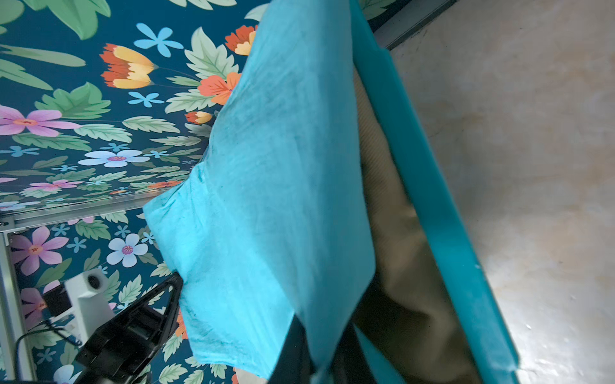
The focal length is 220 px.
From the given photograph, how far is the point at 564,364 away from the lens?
0.152 m

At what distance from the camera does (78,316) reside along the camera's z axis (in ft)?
0.777

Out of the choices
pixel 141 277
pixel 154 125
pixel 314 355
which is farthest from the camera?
pixel 141 277

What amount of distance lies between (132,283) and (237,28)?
74.5 cm

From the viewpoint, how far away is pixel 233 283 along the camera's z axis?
0.608ft

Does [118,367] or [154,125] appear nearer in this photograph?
[118,367]

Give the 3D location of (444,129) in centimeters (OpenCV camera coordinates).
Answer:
(11.3, -4.8, 18.2)

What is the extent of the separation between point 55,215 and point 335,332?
788 mm

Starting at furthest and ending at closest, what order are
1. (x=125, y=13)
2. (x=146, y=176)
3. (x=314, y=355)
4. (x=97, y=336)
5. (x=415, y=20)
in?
(x=146, y=176), (x=97, y=336), (x=415, y=20), (x=125, y=13), (x=314, y=355)

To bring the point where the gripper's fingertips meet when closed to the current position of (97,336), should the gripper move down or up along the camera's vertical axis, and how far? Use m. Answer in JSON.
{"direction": "down", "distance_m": 0.092}

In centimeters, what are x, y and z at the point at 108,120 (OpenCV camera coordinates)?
(-23.9, -7.6, 25.3)

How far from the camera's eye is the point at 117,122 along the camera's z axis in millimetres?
261

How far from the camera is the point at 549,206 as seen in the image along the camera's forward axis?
146 mm

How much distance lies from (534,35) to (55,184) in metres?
0.662

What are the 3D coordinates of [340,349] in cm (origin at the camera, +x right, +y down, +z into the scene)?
(0.9, 4.6, 6.6)

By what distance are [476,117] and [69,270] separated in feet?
2.857

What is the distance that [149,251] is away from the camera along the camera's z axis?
662 millimetres

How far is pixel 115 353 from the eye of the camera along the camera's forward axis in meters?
0.229

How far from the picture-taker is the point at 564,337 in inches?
5.89

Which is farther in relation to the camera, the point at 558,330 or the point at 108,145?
the point at 108,145

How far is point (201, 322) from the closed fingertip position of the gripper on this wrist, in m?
0.230

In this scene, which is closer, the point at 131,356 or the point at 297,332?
the point at 297,332

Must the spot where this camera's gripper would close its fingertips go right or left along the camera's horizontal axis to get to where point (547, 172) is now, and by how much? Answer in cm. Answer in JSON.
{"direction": "right", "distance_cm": 15.9}

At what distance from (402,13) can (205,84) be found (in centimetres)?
20.3

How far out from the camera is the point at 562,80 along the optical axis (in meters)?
0.135

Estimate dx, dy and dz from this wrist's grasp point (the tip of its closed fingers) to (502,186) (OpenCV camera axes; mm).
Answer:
(143, -53, 66)

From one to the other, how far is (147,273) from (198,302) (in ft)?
1.785
